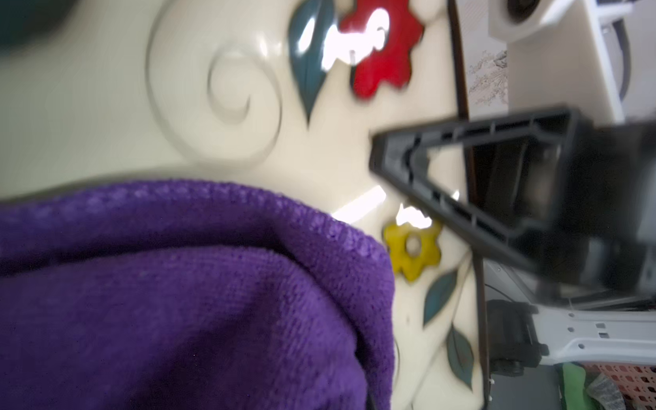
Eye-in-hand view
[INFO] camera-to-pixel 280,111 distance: 8 cm
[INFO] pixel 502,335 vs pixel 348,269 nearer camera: Pixel 348,269
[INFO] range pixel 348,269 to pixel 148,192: 5 cm
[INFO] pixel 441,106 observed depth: 11 cm
